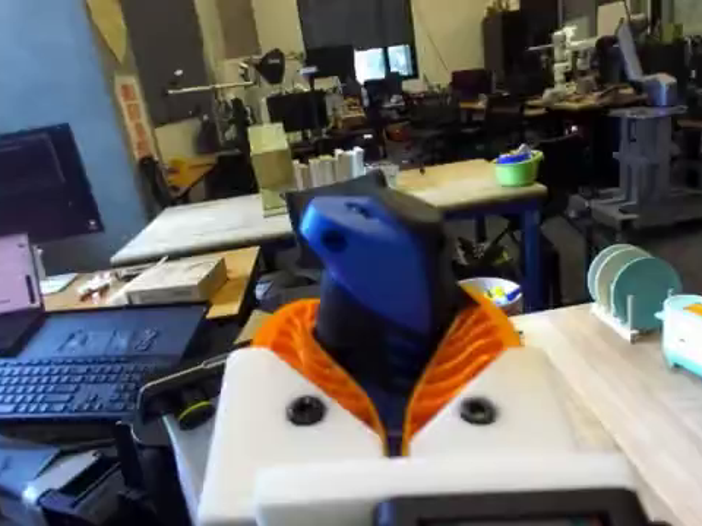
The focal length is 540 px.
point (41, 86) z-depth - 277.1 centimeters
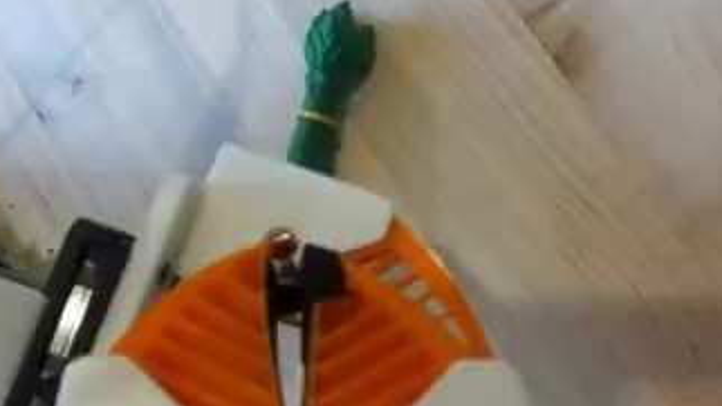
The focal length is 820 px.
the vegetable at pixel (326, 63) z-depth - 39.7 centimeters
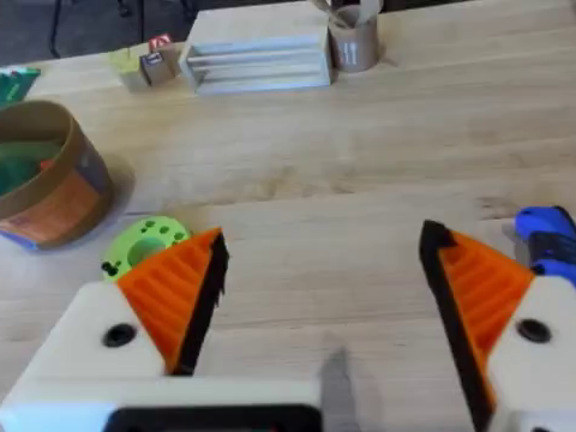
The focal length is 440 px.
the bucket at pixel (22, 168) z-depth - 42.9 centimeters
